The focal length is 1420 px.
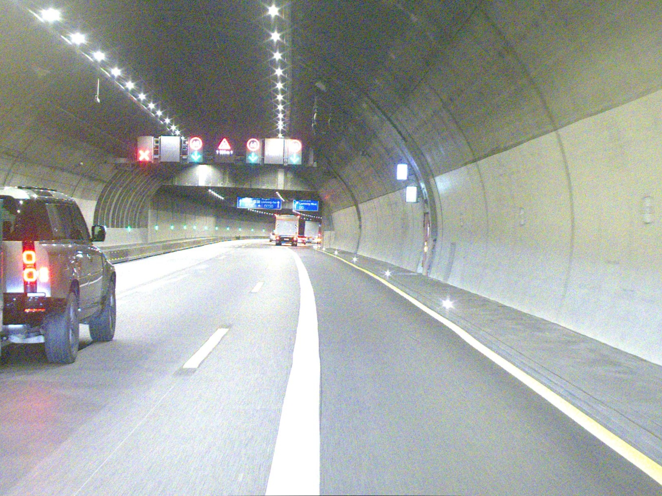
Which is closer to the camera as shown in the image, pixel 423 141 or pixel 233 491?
pixel 233 491

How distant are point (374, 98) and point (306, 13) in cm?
967

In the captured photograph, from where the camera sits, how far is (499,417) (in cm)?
1163

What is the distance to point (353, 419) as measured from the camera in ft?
37.5

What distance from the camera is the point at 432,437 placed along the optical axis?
10.6m

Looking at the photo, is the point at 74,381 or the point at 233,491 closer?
the point at 233,491

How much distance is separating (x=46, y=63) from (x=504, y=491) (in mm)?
40950

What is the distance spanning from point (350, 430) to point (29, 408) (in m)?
2.77

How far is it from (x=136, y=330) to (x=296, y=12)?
58.3ft

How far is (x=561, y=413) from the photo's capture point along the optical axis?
1198 centimetres

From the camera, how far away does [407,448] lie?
9.97 m

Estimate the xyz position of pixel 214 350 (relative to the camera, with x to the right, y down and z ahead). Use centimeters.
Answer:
(-143, 125, 1746)

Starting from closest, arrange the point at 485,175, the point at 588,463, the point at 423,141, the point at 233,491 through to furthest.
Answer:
the point at 233,491, the point at 588,463, the point at 485,175, the point at 423,141

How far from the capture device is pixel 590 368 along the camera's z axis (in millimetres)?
15469

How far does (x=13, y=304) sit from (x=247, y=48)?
38539 mm

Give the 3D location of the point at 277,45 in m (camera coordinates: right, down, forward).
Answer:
(-1.84, -6.84, 48.05)

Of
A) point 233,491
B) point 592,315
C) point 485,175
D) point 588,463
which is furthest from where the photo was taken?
point 485,175

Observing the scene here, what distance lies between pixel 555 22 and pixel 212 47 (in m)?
35.4

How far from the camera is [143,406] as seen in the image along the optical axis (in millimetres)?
11968

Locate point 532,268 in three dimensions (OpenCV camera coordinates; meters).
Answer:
(3.78, 0.37, 26.58)

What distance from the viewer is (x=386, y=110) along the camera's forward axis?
45.3 meters

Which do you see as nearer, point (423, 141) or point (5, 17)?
point (5, 17)

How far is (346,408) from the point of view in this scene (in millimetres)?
12005
